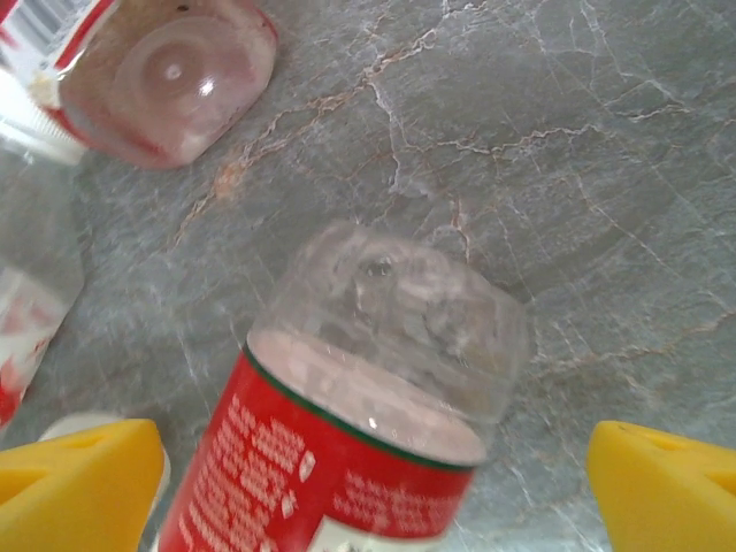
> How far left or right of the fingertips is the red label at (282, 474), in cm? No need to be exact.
Should be 2 centimetres to the left.
